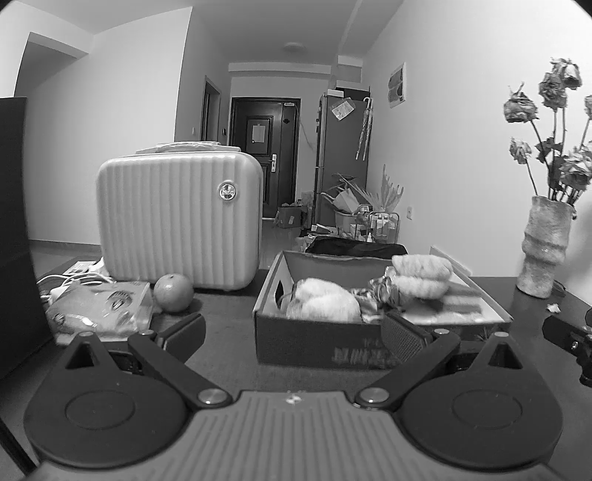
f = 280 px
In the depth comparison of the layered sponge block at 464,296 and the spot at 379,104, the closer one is the layered sponge block at 464,296.
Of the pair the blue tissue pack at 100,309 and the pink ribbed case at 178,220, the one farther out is the pink ribbed case.
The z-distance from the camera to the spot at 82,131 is 2.19 metres.
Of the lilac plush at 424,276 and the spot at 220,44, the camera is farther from the spot at 220,44.
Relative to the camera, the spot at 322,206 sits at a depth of 3.01 metres.
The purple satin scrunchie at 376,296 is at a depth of 0.35 metres.
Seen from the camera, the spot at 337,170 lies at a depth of 2.91 metres.
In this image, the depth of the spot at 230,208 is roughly 0.41 metres.
